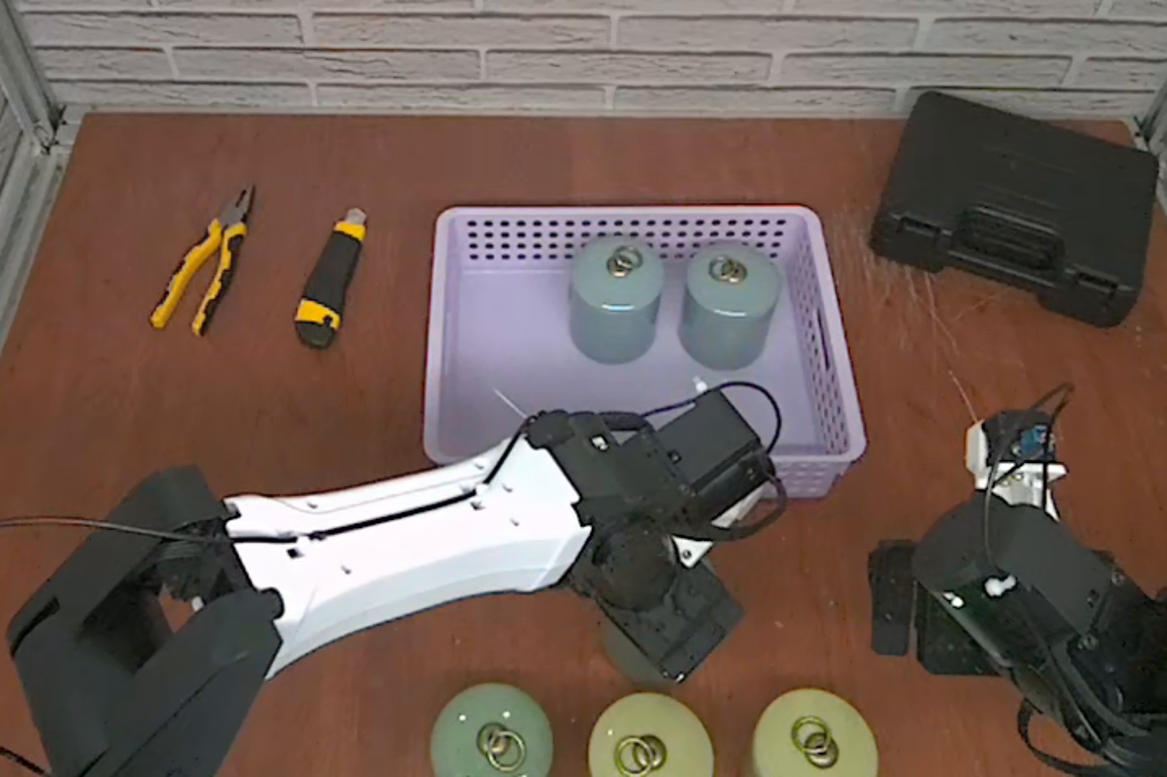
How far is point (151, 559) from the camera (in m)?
0.470
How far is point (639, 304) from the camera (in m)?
0.995
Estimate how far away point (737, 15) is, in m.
1.168
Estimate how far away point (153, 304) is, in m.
1.063
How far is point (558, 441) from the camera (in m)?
0.610
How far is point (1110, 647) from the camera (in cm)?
52.9
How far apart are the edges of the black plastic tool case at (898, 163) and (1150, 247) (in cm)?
24.2
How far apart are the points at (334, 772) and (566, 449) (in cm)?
38.1
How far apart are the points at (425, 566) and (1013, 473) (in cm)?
31.9
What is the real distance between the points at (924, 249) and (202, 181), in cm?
70.0
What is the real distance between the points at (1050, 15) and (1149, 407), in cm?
39.7
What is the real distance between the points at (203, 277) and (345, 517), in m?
0.626
